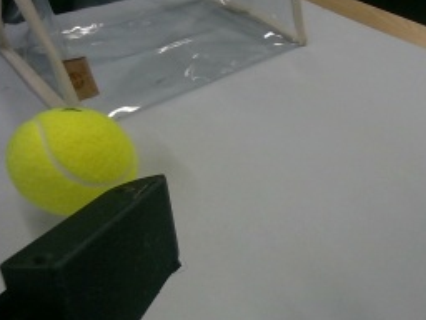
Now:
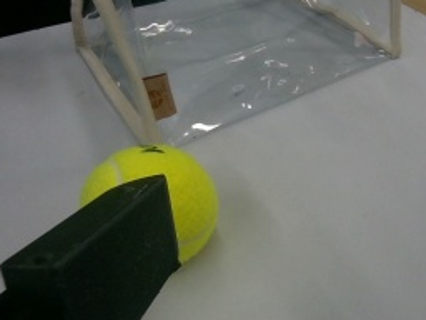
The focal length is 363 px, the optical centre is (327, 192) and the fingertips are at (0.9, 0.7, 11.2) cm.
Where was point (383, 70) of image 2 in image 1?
[292, 57]
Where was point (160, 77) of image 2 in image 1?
[80, 60]
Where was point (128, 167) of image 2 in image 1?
[50, 125]
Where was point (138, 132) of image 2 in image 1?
[61, 106]
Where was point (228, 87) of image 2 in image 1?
[151, 76]
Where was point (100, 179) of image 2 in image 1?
[24, 138]
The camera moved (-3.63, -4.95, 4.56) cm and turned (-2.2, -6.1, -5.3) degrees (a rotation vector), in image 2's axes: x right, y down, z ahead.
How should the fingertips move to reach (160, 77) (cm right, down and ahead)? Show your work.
Same point in image 1: (80, 60)
Lens distortion: small
Without the rotation = (80, 60) rotated by (2.2, 6.1, 5.3) degrees = (143, 33)
Parallax in y = 33 - 77 = -44 px
Pixels from centre = 33 - 192 = -159 px
Depth = (focal length * move down - pixels from centre * move ahead) / parallax = (363 * (-4.95) - (-159) * 4.56) / (-44) = (-1796.85 - (-725.04)) / (-44) = -1071.81 / (-44) = 24.4 cm
Right of the camera = (x - centre x) * depth / focal length = (160 - 327) * 24.4 / 363 = -11.2 cm
Down from the camera = (y - centre y) * depth / focal length = (77 - 192) * 24.4 / 363 = -7.7 cm
From the fingertips = (right, down, depth) - fingertips = (-11.2, -7.7, 24.4) - (0.9, 0.7, 11.2) = (-12.1, -8.4, 13.2) cm
Between the fingers? no
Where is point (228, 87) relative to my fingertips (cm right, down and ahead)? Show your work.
Same point in image 1: (151, 76)
Lens distortion: small
Without the rotation = (151, 76) rotated by (2.2, 6.1, 5.3) degrees = (206, 52)
Parallax in y = 52 - 87 = -35 px
Pixels from centre = 52 - 192 = -140 px
Depth = (focal length * move down - pixels from centre * move ahead) / parallax = (363 * (-4.95) - (-140) * 4.56) / (-35) = (-1796.85 - (-638.4)) / (-35) = -1158.45 / (-35) = 33.1 cm
Right of the camera = (x - centre x) * depth / focal length = (228 - 327) * 33.1 / 363 = -9.0 cm
Down from the camera = (y - centre y) * depth / focal length = (87 - 192) * 33.1 / 363 = -9.6 cm
From the fingertips = (right, down, depth) - fingertips = (-9.0, -9.6, 33.1) - (0.9, 0.7, 11.2) = (-9.9, -10.3, 21.9) cm
Between the fingers? no
